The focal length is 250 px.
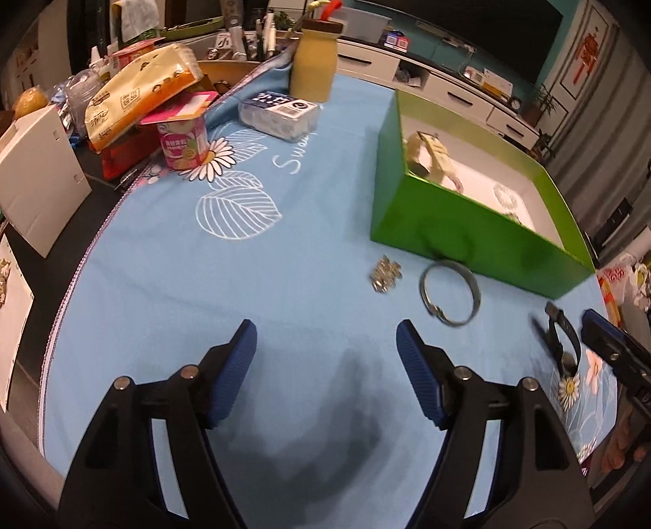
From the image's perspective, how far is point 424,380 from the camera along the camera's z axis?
7.9 centimetres

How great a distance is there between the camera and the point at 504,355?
17.0cm

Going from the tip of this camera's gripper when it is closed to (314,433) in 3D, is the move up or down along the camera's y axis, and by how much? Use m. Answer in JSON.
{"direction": "down", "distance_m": 0.069}

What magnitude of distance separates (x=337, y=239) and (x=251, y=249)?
2.69 inches

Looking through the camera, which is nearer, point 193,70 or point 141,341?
point 141,341

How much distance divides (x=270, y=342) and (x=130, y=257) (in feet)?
0.434

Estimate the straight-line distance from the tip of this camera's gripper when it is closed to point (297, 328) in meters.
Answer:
0.034

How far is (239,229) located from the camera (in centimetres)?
18.8

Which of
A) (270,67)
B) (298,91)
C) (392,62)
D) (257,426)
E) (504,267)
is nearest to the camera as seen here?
(257,426)

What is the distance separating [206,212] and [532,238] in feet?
0.904

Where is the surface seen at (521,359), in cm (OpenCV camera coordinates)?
(18.7, 9.7, 17.0)

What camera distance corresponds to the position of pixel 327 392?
138 millimetres

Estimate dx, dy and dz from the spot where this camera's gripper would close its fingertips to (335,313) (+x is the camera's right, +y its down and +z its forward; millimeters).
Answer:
(7, 3, 37)

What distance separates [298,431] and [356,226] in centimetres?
16.4

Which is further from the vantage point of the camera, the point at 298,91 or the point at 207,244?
the point at 298,91

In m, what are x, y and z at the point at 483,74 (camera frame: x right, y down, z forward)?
(1.331, -1.543, 1.342)

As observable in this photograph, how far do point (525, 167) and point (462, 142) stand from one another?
123 mm

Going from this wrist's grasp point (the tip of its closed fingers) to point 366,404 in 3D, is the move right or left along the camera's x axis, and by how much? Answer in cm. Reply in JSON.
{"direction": "right", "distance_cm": 2.6}

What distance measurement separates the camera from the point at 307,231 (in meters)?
0.199

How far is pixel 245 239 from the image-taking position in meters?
0.184

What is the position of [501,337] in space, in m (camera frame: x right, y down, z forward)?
(0.161, 0.072, 0.179)

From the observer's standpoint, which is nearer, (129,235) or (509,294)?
(129,235)

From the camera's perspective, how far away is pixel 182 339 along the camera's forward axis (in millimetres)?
136

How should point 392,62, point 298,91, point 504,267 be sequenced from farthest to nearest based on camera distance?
point 392,62 > point 298,91 > point 504,267

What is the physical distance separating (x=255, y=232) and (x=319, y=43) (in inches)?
11.71

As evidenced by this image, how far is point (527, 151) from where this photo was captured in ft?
5.460

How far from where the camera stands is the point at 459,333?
175 mm
